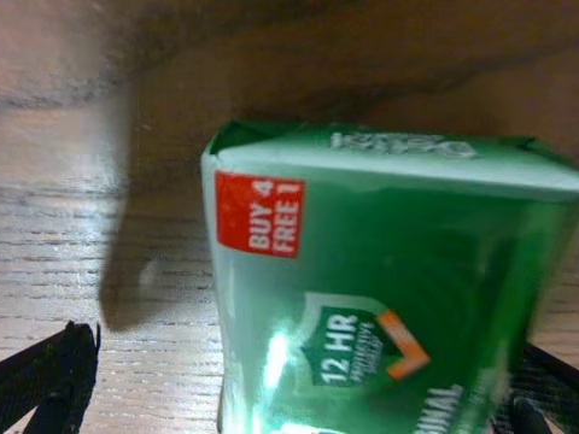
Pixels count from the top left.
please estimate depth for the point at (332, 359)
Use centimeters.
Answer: 6.3 cm.
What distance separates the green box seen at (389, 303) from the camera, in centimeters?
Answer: 5.7 cm.
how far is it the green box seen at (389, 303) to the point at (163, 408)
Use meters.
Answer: 0.090 m.
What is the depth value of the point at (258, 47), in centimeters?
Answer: 6.8 cm.
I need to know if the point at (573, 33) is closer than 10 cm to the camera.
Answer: Yes.
